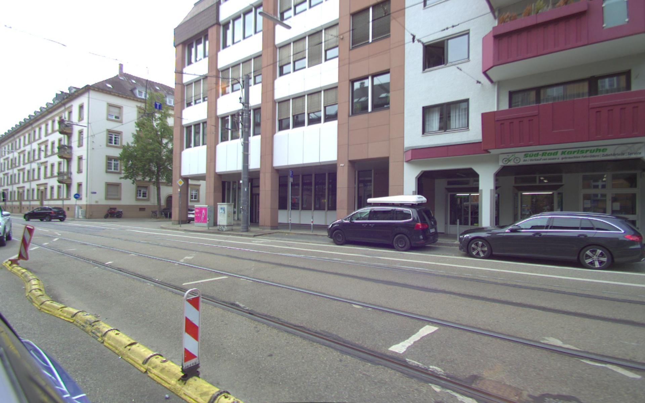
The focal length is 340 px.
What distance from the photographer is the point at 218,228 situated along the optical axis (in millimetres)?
20733

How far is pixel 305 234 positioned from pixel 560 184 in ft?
40.0

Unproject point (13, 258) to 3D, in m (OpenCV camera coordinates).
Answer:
(-8.66, 1.60, 9.54)

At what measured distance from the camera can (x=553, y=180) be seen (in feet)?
58.3

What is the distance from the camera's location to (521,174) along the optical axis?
1579 centimetres

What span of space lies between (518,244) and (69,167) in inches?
2063

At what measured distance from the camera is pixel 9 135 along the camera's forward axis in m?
69.6

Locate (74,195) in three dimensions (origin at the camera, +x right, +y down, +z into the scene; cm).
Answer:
(-3085, -55, 4248)

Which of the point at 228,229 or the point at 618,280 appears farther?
the point at 228,229

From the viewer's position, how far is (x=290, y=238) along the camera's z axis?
17272 millimetres

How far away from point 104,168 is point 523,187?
43440 mm

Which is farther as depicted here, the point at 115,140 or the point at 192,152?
the point at 115,140

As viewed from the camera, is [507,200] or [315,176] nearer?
[507,200]

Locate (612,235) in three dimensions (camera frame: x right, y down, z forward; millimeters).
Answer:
(7541, 875, 8562)

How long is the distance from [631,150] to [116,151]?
47.0 meters

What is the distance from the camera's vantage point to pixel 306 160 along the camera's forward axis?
19.0 meters

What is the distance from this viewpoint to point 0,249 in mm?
11802

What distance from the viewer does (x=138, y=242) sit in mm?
14458

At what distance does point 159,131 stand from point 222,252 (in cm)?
3616

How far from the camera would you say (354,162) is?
1745cm

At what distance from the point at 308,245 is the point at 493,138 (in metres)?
8.14

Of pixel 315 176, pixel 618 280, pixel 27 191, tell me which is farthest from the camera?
pixel 27 191

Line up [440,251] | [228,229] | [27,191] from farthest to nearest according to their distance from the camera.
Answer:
[27,191], [228,229], [440,251]
